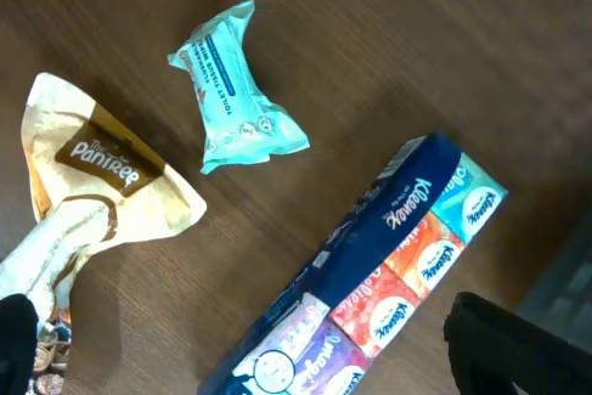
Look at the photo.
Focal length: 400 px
need to line up on the small teal wipes packet at (235, 89), how much each way
Answer:
left 0.6 in, up 0.2 in
What's the z-distance of the long tissue multipack at (378, 286) from the camera?
A) 5.0 in
B) 2.3 in
C) 10.8 in
D) 1.1 in
Answer:
C
Exercise: find the lateral displacement from the fingertips to the beige Pantree bag at (91, 188).
A) right 4.3 in
B) left 4.3 in
Answer:
B
Along the gripper's forward direction, how far do the fingertips have left to the beige Pantree bag at (91, 188)?
A) 3.5 in
B) 6.4 in
Answer:
B
